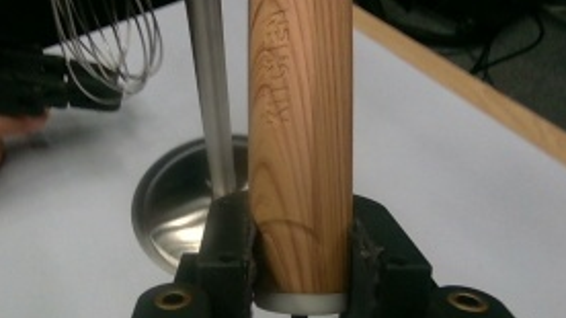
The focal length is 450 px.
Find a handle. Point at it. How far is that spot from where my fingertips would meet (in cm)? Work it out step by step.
Where the fingertips would meet: at (284, 236), depth ~ 11.2 cm
Handle: at (300, 120), depth ~ 9.0 cm
Ahead = object depth - fingertip depth = 9.0 - 11.2 = -2.2 cm
Right of the fingertips ~ 0.1 cm
Down from the fingertips ~ -2.5 cm
Total distance = sqrt(ahead**2 + right**2 + down**2) = sqrt((-2.2)**2 + 0.1**2 + (-2.5)**2) = 3.3 cm
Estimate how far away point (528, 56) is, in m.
1.490
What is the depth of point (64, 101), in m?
0.334
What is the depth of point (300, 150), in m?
0.090
